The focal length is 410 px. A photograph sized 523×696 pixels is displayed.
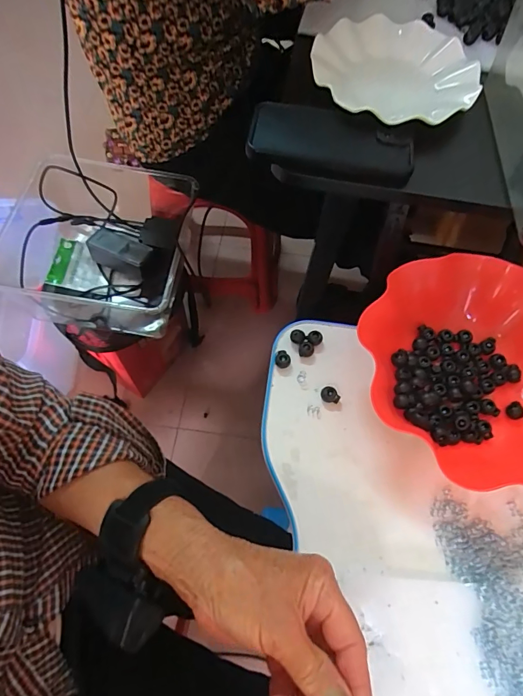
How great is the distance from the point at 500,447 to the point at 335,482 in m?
0.159

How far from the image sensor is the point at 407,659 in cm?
31.2

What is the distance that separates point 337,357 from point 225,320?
0.750 m

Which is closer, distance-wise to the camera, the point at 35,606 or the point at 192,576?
the point at 192,576

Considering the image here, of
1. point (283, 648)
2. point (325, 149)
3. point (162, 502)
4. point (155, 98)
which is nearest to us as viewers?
point (283, 648)

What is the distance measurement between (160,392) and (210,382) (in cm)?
13.9

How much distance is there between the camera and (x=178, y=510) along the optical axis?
29.0 cm

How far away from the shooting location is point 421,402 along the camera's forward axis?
0.390m

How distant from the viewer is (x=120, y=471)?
1.026 feet

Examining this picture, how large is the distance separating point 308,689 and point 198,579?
0.287ft

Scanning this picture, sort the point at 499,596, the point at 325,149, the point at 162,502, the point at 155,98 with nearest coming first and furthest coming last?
the point at 162,502
the point at 499,596
the point at 325,149
the point at 155,98

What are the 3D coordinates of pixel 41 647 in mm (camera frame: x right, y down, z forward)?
(-176, 241, 330)

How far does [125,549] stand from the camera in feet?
0.930

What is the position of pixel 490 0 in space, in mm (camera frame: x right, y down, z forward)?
(293, -444, 530)

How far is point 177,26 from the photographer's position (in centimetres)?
59.8

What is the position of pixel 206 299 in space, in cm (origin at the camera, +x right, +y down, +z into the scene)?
(-15.1, -13.5, 114.0)

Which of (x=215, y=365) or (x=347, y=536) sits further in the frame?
(x=215, y=365)

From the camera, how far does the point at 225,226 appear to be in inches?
53.18

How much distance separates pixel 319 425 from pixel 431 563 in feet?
0.481

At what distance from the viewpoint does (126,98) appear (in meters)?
0.682

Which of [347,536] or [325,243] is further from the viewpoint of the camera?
[325,243]

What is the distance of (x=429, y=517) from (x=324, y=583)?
148 millimetres

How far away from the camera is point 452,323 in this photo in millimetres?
449
